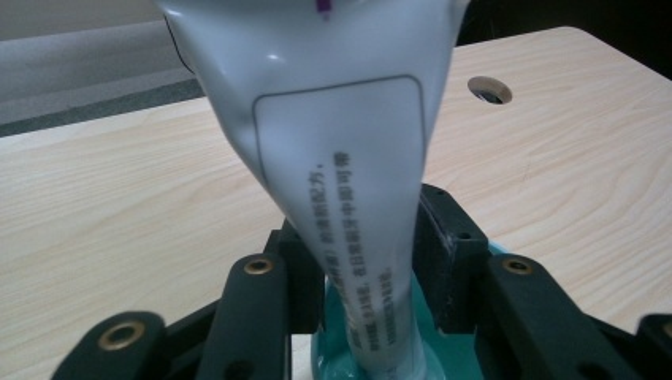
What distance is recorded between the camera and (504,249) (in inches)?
9.64

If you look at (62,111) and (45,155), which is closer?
(45,155)

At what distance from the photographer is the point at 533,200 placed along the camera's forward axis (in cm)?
28.1

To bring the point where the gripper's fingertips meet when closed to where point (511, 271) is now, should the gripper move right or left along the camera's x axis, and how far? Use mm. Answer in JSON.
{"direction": "right", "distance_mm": 26}

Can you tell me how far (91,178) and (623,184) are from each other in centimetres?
44.0

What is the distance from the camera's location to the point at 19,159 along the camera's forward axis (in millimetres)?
253

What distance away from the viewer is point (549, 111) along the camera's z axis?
1.191ft

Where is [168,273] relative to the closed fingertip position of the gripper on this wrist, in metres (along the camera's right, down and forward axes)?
(-0.113, 0.044, 0.098)

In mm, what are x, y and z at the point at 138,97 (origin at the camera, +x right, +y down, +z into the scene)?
(-705, -332, 1220)

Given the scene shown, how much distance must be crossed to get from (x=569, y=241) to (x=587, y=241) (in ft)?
0.048

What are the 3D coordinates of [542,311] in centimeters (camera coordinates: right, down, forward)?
(3.5, 2.1, 5.8)

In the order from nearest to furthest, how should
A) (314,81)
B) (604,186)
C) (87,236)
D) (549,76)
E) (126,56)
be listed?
(314,81)
(87,236)
(604,186)
(549,76)
(126,56)

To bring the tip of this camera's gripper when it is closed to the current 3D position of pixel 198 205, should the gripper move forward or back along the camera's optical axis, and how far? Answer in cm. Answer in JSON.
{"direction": "forward", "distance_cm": 13.1}

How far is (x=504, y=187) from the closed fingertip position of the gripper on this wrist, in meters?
0.218

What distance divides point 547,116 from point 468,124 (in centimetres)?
9.7

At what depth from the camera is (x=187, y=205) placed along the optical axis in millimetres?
244

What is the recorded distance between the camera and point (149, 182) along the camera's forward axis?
0.828 feet

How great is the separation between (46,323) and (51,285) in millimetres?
23

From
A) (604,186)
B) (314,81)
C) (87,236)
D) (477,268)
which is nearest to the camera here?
(314,81)

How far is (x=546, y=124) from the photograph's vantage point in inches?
13.75

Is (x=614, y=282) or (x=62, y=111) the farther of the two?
(x=62, y=111)

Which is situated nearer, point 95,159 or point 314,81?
point 314,81

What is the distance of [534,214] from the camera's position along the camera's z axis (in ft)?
0.892

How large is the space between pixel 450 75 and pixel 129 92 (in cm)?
123.4

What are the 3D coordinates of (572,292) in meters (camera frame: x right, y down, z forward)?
(0.162, 0.070, 0.233)

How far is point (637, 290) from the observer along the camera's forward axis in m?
0.240

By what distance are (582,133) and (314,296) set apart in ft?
1.240
